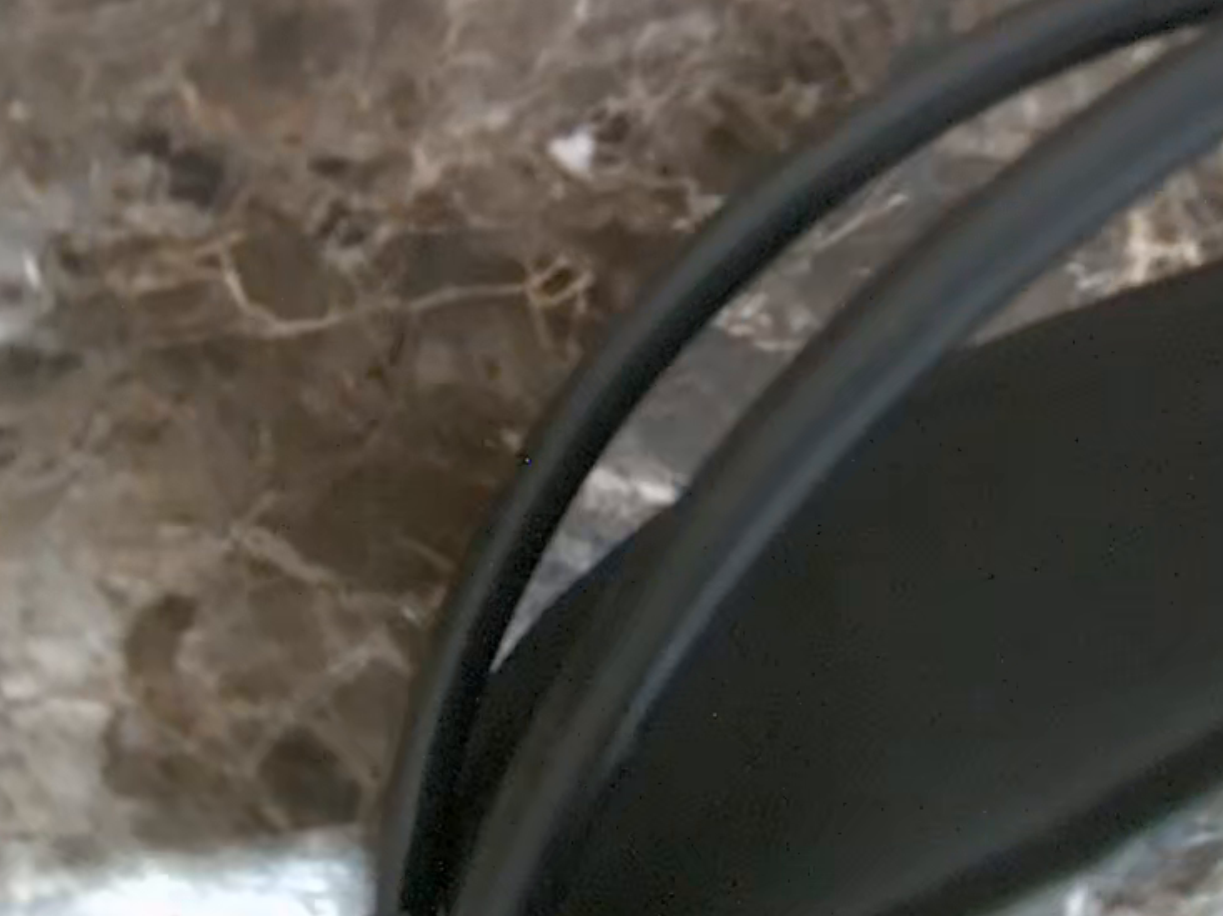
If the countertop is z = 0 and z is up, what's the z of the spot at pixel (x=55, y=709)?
0.0cm

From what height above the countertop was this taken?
10.3cm

